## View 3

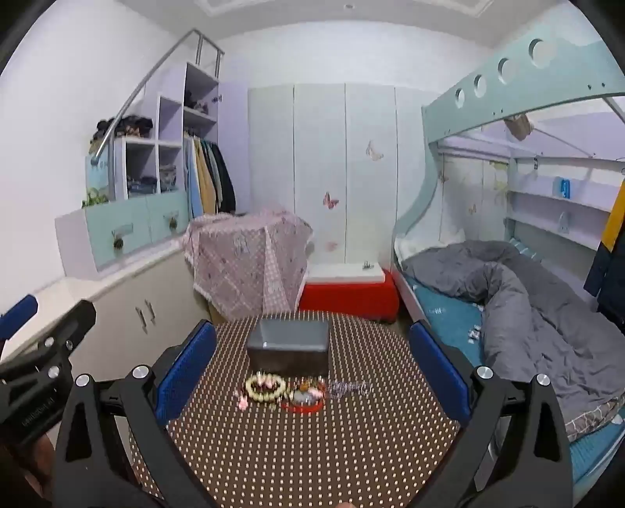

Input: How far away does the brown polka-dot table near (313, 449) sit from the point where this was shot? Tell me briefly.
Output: 0.25 m from the camera.
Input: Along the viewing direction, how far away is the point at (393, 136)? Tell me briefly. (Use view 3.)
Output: Around 1.60 m.
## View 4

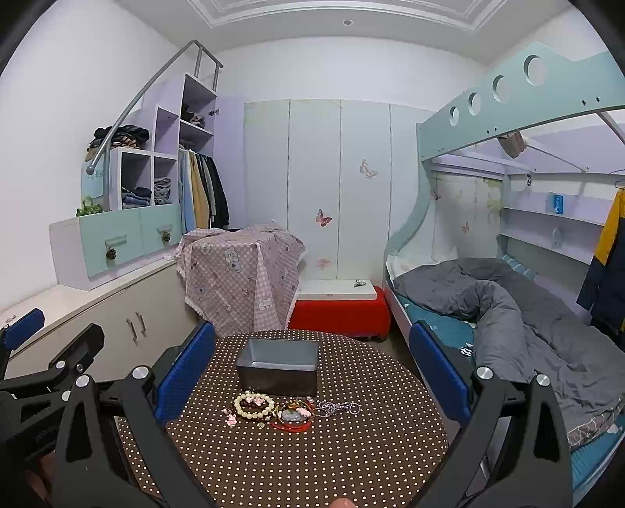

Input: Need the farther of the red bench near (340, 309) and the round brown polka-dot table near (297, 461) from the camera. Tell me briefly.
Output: I'd go with the red bench.
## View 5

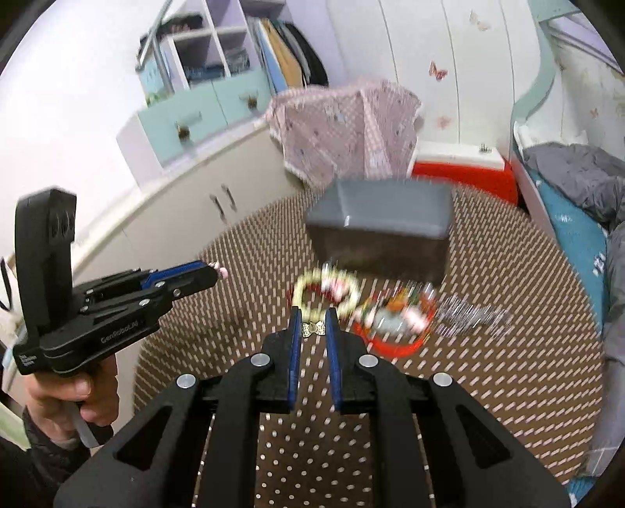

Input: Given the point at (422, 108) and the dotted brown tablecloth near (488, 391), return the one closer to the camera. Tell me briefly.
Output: The dotted brown tablecloth near (488, 391) is closest.
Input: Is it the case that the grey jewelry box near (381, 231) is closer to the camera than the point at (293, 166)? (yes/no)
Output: Yes
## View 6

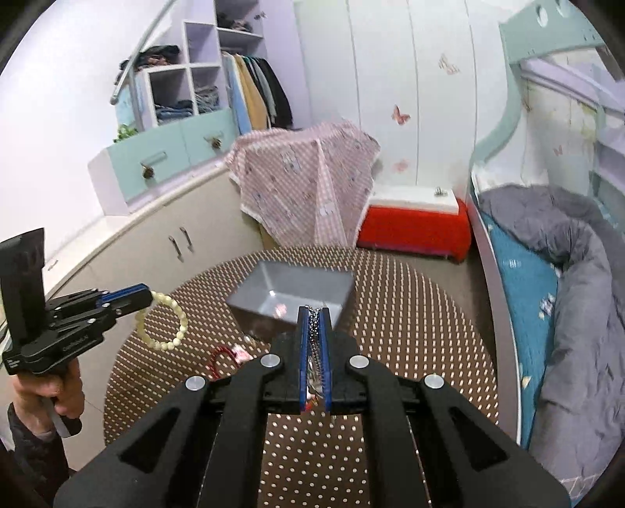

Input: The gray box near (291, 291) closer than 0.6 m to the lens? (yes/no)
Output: Yes
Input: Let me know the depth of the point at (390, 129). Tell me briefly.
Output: 1.37 m or so.
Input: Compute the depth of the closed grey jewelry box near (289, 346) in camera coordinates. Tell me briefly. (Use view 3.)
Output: Roughly 0.39 m.
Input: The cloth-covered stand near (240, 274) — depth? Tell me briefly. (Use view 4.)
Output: 1.18 m or so.
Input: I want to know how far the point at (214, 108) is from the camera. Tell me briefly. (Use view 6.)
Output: I'd estimate 1.05 m.
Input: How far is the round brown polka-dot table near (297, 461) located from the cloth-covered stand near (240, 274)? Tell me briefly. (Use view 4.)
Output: Estimated: 1.01 m.
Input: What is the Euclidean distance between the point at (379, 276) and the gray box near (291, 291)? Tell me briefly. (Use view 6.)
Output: Estimated: 0.15 m.
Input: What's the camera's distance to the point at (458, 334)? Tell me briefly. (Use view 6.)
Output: Maybe 0.27 m.
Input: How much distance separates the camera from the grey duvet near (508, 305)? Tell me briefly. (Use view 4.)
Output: Roughly 0.74 m from the viewpoint.
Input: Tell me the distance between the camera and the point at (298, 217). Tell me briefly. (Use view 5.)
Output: The depth is 0.38 m.
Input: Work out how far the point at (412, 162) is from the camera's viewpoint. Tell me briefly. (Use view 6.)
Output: It's roughly 1.45 m from the lens.
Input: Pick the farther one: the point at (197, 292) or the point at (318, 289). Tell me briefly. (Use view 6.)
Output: Looks like the point at (197, 292).
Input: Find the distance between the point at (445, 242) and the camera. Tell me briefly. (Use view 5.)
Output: Its depth is about 0.18 m.
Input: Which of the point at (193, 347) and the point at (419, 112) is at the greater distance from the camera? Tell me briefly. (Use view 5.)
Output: My answer is the point at (419, 112).
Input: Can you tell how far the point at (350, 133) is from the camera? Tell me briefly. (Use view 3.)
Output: The point at (350, 133) sits about 1.63 m away.
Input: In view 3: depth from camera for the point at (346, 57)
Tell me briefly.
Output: Around 1.44 m.
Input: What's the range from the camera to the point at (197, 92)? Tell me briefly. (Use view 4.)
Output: Its depth is about 1.34 m.
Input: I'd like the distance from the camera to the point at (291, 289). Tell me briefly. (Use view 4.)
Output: Close to 1.60 m.
